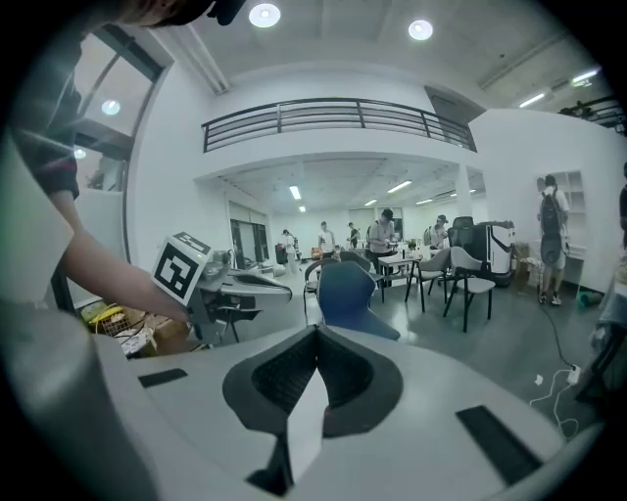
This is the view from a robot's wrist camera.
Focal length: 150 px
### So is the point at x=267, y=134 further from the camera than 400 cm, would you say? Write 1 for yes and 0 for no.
0

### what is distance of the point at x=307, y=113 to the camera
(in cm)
about 231.2 cm

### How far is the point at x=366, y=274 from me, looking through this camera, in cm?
about 113.9 cm

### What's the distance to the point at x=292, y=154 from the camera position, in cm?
about 223.3 cm

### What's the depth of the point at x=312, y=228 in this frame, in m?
about 5.982 m

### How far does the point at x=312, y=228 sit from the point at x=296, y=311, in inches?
about 161.3 in

